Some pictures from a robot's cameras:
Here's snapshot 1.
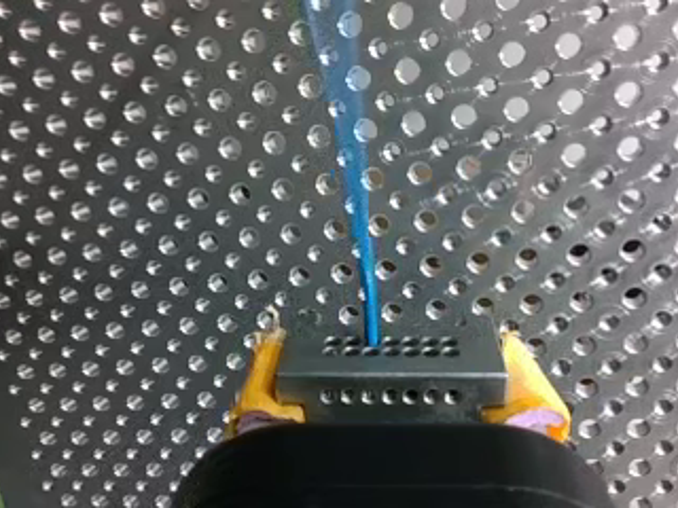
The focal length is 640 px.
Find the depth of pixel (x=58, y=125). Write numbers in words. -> Twelve inches.
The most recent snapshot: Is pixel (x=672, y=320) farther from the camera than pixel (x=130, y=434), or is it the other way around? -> Pixel (x=130, y=434).
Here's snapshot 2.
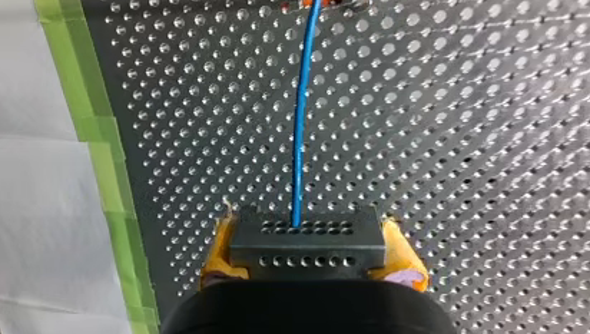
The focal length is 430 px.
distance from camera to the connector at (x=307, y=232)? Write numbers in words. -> Five inches.
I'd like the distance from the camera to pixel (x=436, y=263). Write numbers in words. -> Sixteen inches.
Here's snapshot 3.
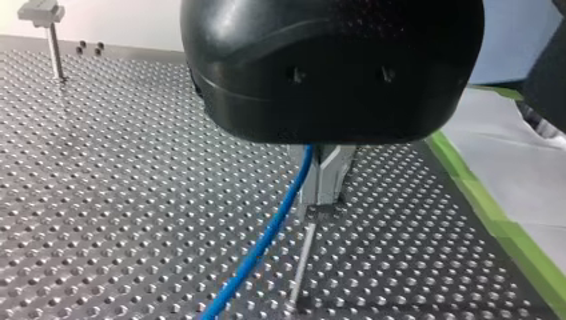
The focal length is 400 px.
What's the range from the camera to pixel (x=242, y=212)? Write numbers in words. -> Seventeen inches.
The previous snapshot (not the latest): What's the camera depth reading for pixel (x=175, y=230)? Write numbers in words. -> Eighteen inches.
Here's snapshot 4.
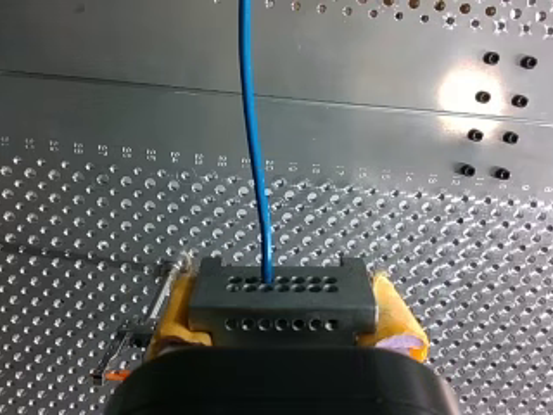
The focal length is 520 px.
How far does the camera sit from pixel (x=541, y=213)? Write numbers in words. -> Eighteen inches.
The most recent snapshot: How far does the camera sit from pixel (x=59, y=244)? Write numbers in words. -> Eighteen inches.
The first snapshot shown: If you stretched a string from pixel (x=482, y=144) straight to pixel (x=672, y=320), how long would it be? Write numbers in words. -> Four inches.
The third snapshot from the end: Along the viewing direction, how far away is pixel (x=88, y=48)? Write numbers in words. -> Sixteen inches.
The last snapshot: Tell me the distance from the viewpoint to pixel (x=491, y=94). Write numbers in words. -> Seventeen inches.
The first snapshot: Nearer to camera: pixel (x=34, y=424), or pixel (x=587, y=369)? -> Pixel (x=587, y=369).
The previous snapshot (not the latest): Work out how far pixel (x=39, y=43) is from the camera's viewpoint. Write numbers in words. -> Twenty-seven inches.
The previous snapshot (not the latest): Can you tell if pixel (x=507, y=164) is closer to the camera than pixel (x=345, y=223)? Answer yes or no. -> No.
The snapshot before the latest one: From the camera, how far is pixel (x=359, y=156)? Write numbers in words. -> Twenty-two inches.
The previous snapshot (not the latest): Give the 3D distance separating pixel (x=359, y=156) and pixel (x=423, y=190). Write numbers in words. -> Four inches.
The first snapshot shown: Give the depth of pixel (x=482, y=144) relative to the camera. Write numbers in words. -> Ten inches.
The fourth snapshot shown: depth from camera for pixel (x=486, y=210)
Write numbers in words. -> Eighteen inches.
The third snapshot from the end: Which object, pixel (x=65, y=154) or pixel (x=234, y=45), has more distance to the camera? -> Pixel (x=65, y=154).
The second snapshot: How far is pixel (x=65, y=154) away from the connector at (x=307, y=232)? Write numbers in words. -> Seventeen inches.
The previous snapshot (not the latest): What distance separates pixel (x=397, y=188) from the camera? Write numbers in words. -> Twenty inches.
